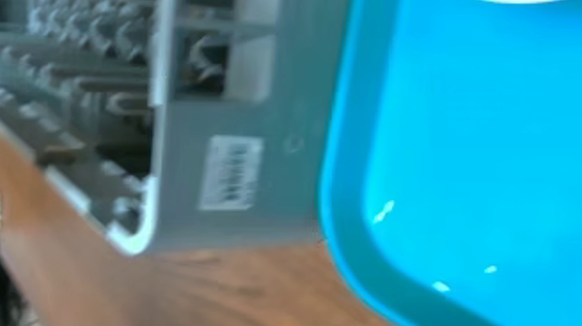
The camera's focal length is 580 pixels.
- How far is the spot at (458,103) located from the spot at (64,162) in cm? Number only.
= 24.1
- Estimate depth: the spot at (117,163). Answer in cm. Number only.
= 35.3
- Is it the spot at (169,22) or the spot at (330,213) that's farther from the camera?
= spot at (330,213)
